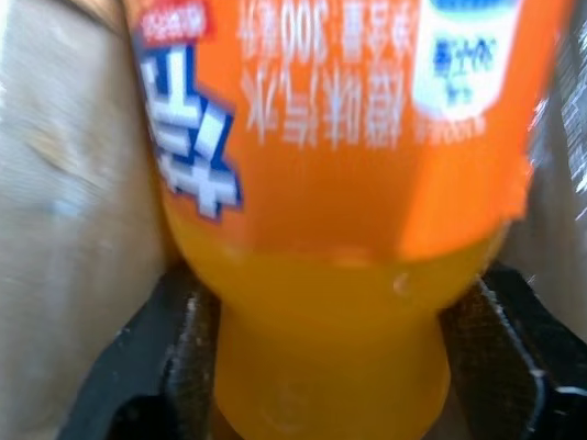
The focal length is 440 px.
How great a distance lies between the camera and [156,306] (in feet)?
0.23

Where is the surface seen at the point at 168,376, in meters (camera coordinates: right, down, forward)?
(-0.018, 0.022, 0.061)

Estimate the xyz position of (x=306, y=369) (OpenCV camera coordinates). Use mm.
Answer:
(2, 28, 80)

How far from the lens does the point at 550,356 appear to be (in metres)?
0.06

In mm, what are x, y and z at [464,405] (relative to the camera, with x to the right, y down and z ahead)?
(31, 33, 78)

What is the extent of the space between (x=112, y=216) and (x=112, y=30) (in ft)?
0.10

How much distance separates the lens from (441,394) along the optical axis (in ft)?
0.31

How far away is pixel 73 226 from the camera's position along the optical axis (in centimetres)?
7.0

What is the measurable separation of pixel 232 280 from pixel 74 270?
0.089ft

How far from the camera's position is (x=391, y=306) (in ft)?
0.22

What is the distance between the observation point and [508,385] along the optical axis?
6.6cm

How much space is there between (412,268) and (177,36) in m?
0.05

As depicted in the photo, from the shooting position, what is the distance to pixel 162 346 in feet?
0.21

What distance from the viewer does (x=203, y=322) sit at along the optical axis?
73 millimetres

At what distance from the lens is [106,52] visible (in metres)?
0.07

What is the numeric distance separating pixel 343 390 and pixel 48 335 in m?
0.05

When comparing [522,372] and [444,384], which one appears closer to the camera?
[522,372]

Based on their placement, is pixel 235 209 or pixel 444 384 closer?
pixel 235 209

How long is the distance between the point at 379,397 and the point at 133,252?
2.17 inches
